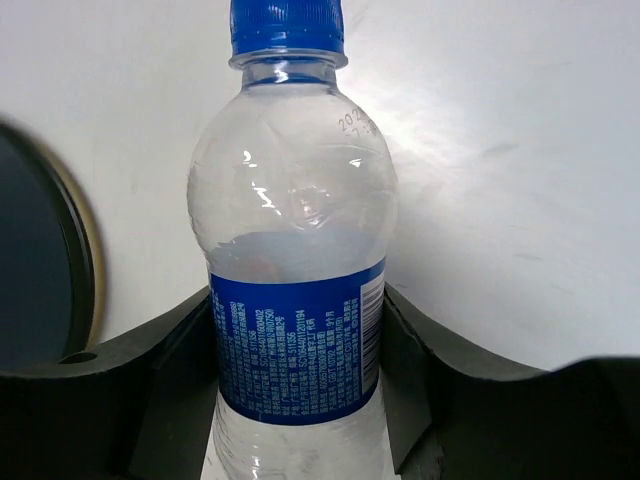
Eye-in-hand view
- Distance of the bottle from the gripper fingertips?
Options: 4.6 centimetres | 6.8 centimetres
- 6.8 centimetres
